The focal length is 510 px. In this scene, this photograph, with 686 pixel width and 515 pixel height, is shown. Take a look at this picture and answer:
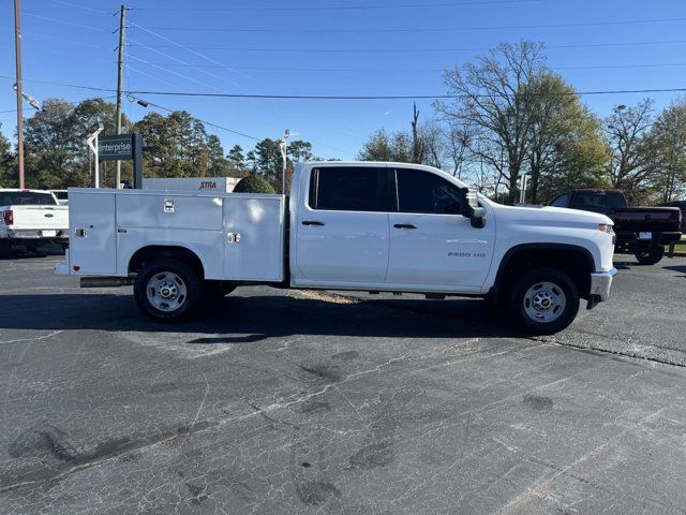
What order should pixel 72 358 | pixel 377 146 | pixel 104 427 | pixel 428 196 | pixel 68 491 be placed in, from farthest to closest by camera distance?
pixel 377 146 > pixel 428 196 > pixel 72 358 > pixel 104 427 > pixel 68 491

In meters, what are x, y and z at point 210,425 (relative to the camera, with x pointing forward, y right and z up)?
(3.79, -0.99, -1.25)

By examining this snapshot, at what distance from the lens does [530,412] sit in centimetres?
411

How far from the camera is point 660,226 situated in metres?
13.7

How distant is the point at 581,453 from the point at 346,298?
18.3ft

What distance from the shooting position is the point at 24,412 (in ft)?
13.0

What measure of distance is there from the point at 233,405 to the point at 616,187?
139 ft

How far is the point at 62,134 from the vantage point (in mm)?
64938

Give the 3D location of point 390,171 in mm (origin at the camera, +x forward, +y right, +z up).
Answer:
(6398, 602, 1089)

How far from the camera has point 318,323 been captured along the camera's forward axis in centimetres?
700

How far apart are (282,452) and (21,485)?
60.4 inches

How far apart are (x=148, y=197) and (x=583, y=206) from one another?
1232 cm

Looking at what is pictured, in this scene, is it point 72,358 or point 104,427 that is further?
point 72,358

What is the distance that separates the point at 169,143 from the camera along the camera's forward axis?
2800 inches

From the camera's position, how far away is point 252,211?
645 cm

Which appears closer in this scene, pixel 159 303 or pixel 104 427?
pixel 104 427

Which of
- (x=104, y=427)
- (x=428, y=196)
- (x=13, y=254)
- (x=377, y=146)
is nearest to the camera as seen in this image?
(x=104, y=427)

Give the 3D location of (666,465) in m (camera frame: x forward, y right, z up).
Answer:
(3.31, 2.11, -1.35)

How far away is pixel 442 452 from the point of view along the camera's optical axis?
135 inches

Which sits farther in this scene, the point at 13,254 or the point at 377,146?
the point at 377,146

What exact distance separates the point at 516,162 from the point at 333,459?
1541 inches

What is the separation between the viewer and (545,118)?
124 ft

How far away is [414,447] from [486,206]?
363cm
